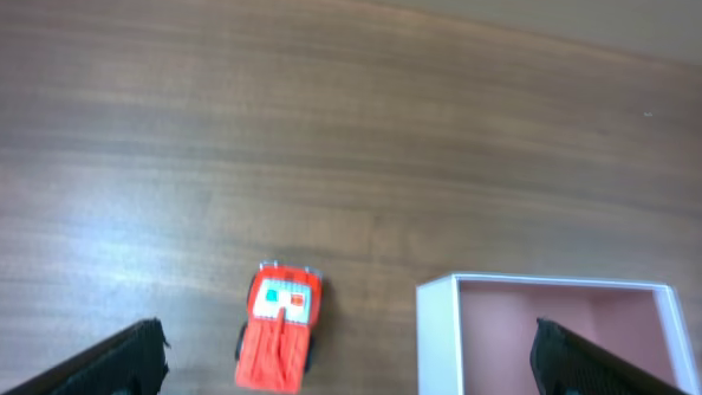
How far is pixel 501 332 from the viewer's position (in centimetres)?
36.8

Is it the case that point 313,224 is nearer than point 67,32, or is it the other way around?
point 313,224

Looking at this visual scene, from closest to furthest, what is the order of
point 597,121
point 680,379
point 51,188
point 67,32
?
point 680,379 → point 51,188 → point 67,32 → point 597,121

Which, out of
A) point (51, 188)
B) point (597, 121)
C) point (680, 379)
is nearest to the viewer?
point (680, 379)

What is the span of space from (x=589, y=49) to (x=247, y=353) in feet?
1.820

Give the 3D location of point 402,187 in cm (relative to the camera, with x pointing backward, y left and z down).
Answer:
(-40.6, -5.4, -1.0)

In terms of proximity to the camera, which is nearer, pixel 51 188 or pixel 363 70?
pixel 51 188

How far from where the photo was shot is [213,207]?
370 millimetres

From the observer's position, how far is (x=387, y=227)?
1.274 feet

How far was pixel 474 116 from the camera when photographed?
449mm

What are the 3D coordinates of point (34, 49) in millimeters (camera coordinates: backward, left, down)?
(-401, 332, -156)

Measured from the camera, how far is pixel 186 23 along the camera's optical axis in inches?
17.23

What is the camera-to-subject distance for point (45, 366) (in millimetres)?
307

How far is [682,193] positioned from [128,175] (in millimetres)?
619

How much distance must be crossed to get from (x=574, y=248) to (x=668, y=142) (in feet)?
0.693

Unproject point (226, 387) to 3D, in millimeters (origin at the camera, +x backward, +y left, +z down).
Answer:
(-320, 105, 160)

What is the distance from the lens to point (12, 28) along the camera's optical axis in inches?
15.97

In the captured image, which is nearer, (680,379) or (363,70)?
(680,379)

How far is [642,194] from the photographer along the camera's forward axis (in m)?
0.447

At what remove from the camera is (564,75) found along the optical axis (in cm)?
49.1

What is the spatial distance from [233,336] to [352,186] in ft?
0.596

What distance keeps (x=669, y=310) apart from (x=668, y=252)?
0.497 ft

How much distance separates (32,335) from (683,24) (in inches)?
30.40
